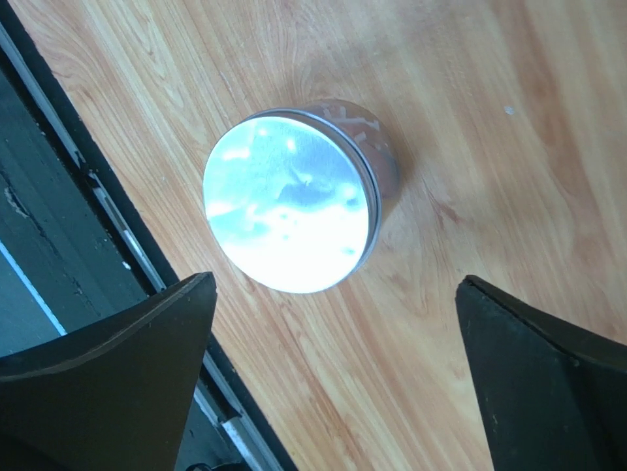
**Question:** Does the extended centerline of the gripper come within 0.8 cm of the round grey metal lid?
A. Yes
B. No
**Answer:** B. No

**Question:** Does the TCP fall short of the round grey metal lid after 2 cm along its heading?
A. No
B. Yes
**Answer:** B. Yes

